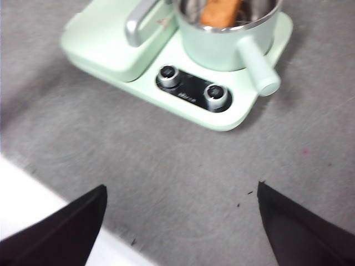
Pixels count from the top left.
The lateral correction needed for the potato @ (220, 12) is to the right.
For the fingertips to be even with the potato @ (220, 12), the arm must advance 0.29 m.
